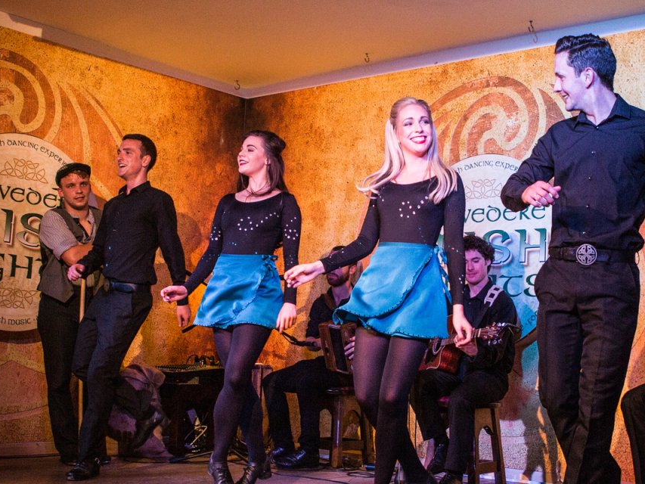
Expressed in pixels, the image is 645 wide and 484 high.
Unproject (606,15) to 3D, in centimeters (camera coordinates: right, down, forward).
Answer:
(200, -159, 584)

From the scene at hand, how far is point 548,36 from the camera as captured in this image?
617cm

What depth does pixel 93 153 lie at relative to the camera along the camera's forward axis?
6827 mm

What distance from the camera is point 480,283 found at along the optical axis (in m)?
5.61

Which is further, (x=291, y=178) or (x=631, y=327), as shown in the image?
(x=291, y=178)

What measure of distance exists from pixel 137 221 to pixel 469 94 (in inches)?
113

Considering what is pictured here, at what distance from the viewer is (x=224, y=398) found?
399 centimetres

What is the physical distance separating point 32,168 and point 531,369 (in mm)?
4007

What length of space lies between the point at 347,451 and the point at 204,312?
3.07 m

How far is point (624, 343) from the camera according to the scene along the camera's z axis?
295 centimetres

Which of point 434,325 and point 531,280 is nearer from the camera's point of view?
point 434,325

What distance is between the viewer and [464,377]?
530cm

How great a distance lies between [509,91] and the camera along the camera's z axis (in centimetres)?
631

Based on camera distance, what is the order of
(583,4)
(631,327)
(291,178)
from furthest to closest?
(291,178)
(583,4)
(631,327)

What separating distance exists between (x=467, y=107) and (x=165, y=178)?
2.69 m

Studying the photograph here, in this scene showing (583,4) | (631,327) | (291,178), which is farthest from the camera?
(291,178)

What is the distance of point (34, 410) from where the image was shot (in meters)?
6.28

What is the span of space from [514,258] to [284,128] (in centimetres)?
264

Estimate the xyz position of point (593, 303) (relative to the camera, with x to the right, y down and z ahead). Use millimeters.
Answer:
(957, 218, 2942)

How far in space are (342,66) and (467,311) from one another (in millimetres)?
2761

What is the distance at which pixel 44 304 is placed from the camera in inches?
229

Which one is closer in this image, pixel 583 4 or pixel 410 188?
pixel 410 188

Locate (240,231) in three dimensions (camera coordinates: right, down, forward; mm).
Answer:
(-414, -52, 4242)
